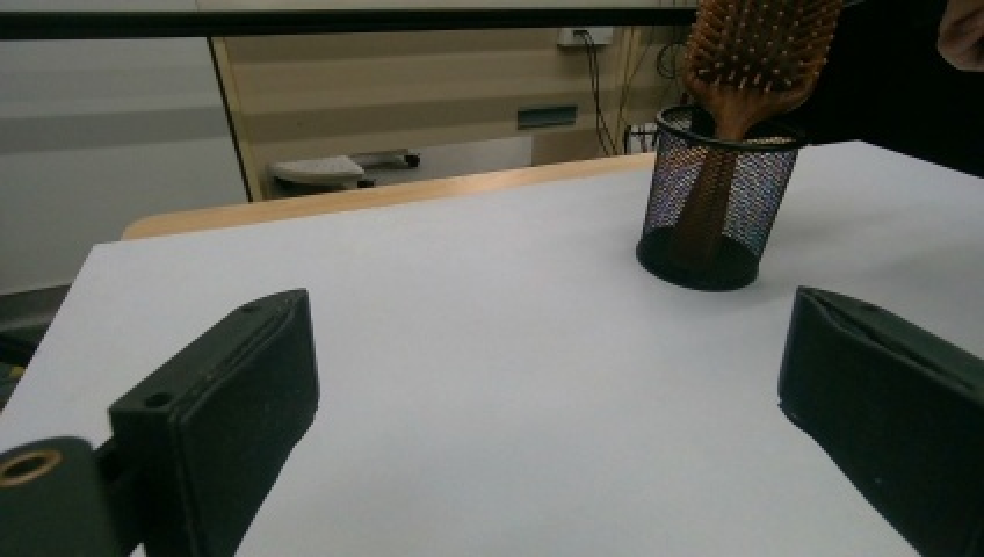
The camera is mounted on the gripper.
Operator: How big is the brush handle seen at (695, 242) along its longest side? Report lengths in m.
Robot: 0.076
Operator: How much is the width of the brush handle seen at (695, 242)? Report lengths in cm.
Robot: 2.4
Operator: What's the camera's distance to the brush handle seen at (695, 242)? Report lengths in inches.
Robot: 12.6
